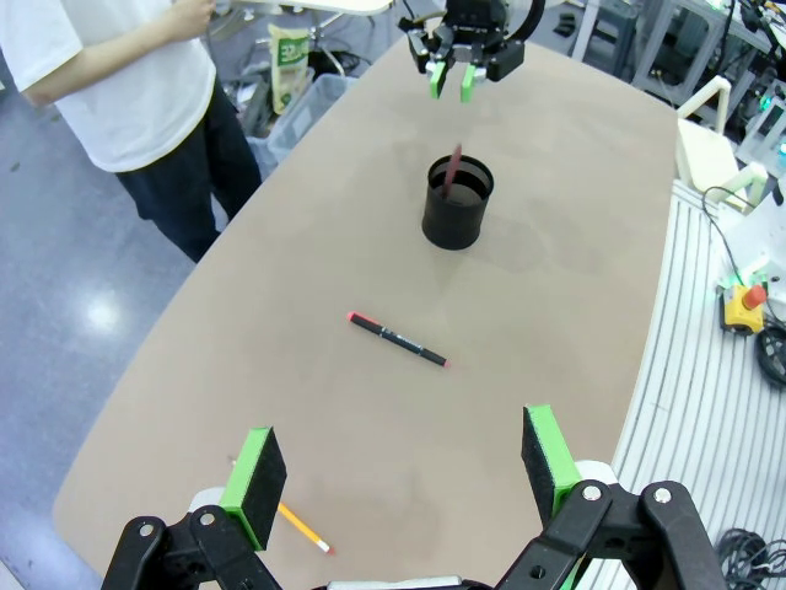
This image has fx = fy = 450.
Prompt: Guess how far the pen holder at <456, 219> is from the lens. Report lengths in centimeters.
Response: Approximately 54.4 cm.

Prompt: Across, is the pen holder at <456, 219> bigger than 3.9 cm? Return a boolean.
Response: True

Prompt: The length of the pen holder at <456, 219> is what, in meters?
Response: It measures roughly 0.128 m.

